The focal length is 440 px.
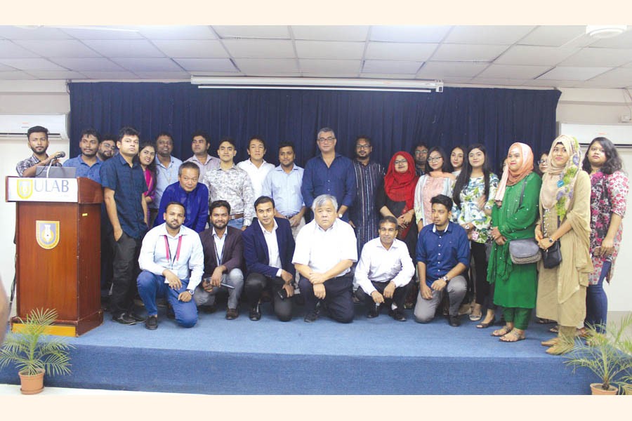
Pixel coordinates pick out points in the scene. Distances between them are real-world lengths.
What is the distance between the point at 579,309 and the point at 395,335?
1161 mm

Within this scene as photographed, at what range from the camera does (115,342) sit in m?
2.85

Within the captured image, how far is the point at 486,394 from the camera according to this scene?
2654 mm

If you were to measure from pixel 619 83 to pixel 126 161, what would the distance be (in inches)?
198

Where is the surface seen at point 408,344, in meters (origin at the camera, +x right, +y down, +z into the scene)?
(0.60, 0.88, 2.91)

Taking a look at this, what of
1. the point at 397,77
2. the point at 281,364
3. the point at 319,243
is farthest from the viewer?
the point at 397,77

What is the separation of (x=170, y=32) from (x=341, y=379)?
9.65 feet

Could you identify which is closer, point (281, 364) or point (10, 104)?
point (281, 364)

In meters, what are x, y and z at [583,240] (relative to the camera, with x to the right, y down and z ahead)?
(1.64, 0.18, 2.73)

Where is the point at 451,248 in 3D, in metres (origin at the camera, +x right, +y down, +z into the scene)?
(1.07, 0.30, 3.51)

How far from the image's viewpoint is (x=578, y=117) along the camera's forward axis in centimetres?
509

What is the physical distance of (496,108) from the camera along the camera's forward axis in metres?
4.98

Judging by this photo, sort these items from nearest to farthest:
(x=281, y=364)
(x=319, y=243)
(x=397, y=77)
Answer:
(x=281, y=364), (x=319, y=243), (x=397, y=77)

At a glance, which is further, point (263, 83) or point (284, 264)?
point (263, 83)

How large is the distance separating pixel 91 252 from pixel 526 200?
3035 millimetres

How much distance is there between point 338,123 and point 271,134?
760 millimetres

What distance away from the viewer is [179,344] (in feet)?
9.30

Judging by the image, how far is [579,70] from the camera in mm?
4391

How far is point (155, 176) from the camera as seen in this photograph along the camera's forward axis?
13.5ft

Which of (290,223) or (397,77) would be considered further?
(397,77)

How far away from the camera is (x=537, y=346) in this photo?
2.90 m

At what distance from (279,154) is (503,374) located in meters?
2.66

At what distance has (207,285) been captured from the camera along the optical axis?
3496 millimetres
